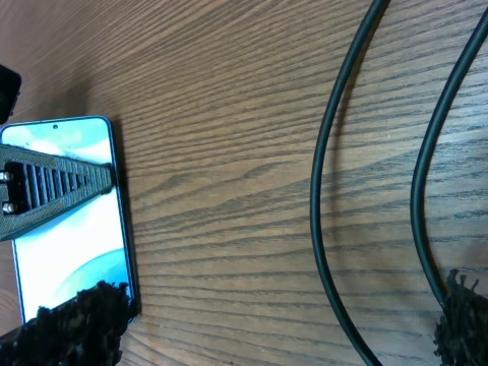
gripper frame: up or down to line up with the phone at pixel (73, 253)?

The gripper should go down.

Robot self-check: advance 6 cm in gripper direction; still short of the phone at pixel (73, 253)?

yes

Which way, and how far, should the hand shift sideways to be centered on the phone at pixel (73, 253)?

0.164 m to the left, roughly.

